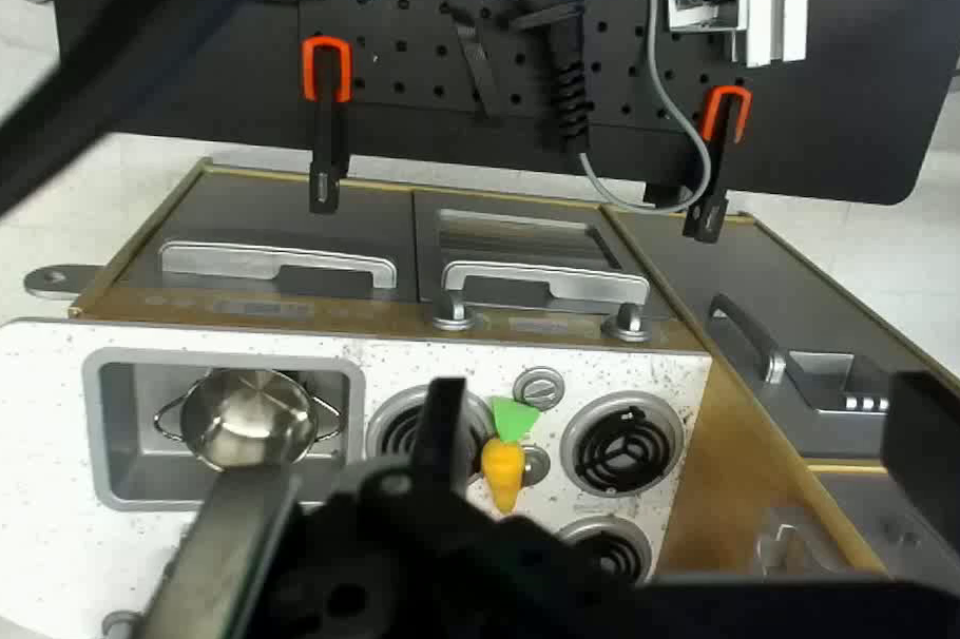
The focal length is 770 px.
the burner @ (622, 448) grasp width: 9.8 cm.
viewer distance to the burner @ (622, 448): 79.0 cm.
